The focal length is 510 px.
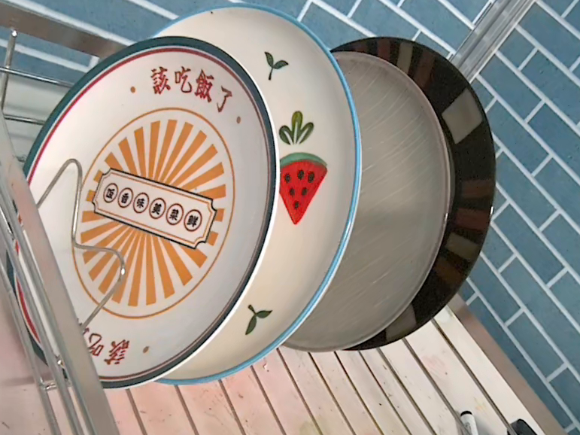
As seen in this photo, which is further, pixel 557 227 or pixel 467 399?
pixel 557 227

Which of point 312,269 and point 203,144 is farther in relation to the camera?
point 203,144

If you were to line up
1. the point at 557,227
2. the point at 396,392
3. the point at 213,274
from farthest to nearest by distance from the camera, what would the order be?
the point at 557,227 > the point at 396,392 > the point at 213,274

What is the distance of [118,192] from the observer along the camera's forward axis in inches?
12.30

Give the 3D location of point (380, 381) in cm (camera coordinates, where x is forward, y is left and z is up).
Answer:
(45.9, -8.7, -14.7)

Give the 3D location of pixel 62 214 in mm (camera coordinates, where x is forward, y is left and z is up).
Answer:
(324, 134, -1)

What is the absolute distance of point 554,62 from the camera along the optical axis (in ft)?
2.318

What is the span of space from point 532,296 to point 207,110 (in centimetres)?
58.3

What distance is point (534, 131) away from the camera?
0.716m

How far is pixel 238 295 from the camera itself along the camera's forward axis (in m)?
0.239

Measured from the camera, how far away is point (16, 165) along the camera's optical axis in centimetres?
24.0

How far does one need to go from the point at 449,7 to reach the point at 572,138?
9.60 inches

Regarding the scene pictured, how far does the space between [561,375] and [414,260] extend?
1.542 ft

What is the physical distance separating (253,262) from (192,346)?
1.87 inches

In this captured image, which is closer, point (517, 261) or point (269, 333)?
point (269, 333)

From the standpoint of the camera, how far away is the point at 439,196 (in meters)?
0.325

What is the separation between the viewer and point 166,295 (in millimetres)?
275

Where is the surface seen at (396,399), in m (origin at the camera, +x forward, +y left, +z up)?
(0.453, -0.102, -0.162)

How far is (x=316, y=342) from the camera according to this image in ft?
1.180

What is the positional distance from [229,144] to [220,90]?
2.9cm

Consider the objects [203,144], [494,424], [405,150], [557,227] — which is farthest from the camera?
[557,227]

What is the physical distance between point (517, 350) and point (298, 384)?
44.8 cm

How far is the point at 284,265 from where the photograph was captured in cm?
27.6
